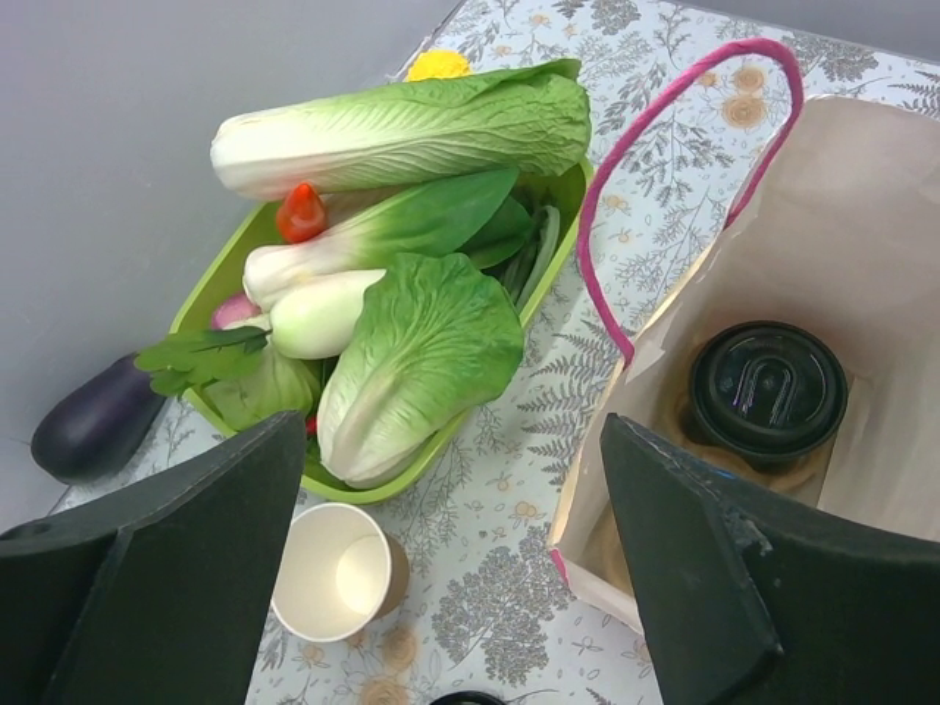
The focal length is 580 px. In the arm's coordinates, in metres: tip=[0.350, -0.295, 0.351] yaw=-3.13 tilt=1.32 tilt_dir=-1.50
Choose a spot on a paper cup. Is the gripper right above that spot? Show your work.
Paper cup: at (344, 569)
Going straight down, the gripper lands at: (545, 560)
Gap right in the image ≈ -0.162 m
Gap up in the image ≈ -0.005 m
Image right, in the arm's axes = (cos(yaw), sin(yaw)) = (cos(-3.13), sin(-3.13)) = (-1.000, -0.012)
Image up, in the arm's axes = (-sin(yaw), cos(yaw)) = (0.012, -1.000)
Move = gap right · image right + gap up · image up = -0.162 · (-1.000, -0.012) + (-0.005) · (0.012, -1.000) = (0.162, 0.007) m
Goal = tip + move = (0.350, -0.295) + (0.162, 0.007) = (0.512, -0.288) m
Length of the move = √(0.162² + 0.007²) = 0.162 m
Lined up (within 0.02 m)? 0.162 ≥ 0.02, so no
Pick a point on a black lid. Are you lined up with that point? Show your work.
Black lid: at (768, 389)
Going straight down, the gripper lands at: (545, 560)
Gap right in the image ≈ 0.148 m
Gap up in the image ≈ 0.084 m
Image right, in the arm's axes = (cos(yaw), sin(yaw)) = (cos(-3.13), sin(-3.13)) = (-1.000, -0.012)
Image up, in the arm's axes = (-sin(yaw), cos(yaw)) = (0.012, -1.000)
Move = gap right · image right + gap up · image up = 0.148 · (-1.000, -0.012) + 0.084 · (0.012, -1.000) = (-0.147, -0.086) m
Goal = tip + move = (0.350, -0.295) + (-0.147, -0.086) = (0.203, -0.381) m
Length of the move = √((-0.147)² + (-0.086)²) = 0.170 m
Lined up (within 0.02 m)? 0.170 ≥ 0.02, so no
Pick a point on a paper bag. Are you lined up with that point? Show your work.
Paper bag: at (827, 248)
Going straight down, the gripper lands at: (545, 560)
Gap right in the image ≈ 0.167 m
Gap up in the image ≈ 0.131 m
Image right, in the arm's axes = (cos(yaw), sin(yaw)) = (cos(-3.13), sin(-3.13)) = (-1.000, -0.012)
Image up, in the arm's axes = (-sin(yaw), cos(yaw)) = (0.012, -1.000)
Move = gap right · image right + gap up · image up = 0.167 · (-1.000, -0.012) + 0.131 · (0.012, -1.000) = (-0.165, -0.133) m
Goal = tip + move = (0.350, -0.295) + (-0.165, -0.133) = (0.185, -0.428) m
Length of the move = √((-0.165)² + (-0.133)²) = 0.212 m
Lined up (within 0.02 m)? 0.212 ≥ 0.02, so no
